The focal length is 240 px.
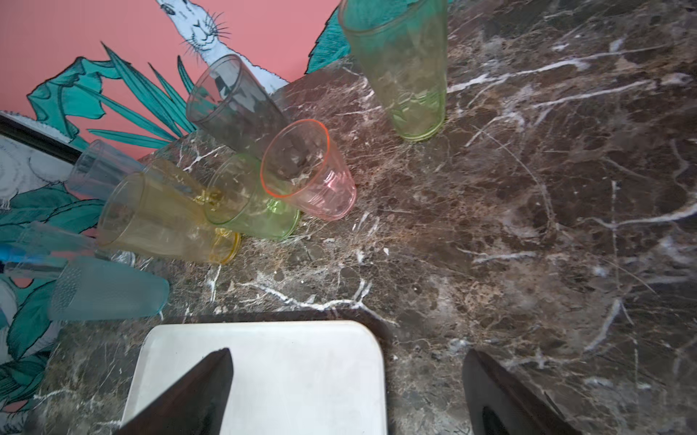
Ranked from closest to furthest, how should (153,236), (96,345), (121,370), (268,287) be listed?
1. (153,236)
2. (268,287)
3. (121,370)
4. (96,345)

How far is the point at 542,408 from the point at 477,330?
0.160 metres

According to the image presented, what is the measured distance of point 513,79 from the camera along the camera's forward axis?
265 millimetres

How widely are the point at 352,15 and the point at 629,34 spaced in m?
0.259

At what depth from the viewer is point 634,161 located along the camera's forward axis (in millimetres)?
197

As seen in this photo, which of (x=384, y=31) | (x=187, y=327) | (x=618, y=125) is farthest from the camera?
(x=187, y=327)

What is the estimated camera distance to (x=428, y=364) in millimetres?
215

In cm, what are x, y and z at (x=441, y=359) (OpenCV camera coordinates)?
(8.3, 10.9, 21.1)

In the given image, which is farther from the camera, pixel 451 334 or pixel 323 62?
pixel 323 62

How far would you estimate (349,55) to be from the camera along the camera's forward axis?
1.322ft

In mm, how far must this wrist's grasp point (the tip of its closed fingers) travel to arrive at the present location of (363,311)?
165

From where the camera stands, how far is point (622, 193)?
194mm

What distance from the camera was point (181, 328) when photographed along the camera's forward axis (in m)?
0.357

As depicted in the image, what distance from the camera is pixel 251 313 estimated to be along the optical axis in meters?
0.320

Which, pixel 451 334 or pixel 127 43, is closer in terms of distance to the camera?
pixel 451 334

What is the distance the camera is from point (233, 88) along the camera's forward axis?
0.242 meters

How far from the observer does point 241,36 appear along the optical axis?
40.1 centimetres

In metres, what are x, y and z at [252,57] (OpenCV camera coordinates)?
(-0.163, -0.275, 0.430)

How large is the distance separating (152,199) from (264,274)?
0.148m

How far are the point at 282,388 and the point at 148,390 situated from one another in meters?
0.242

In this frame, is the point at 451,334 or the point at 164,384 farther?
the point at 164,384

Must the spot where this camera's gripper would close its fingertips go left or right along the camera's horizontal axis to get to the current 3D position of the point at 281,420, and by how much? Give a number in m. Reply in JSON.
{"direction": "left", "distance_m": 0.065}

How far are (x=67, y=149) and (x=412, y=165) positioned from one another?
865mm

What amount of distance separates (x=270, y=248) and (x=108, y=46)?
437 millimetres

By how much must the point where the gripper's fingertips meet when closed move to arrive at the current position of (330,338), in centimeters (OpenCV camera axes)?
(-1.5, 6.1, 16.3)

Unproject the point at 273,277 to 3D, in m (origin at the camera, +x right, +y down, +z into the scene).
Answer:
(-0.094, 0.065, 0.322)

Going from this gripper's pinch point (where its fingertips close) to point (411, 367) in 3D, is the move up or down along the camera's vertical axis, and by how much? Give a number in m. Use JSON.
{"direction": "down", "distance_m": 0.069}
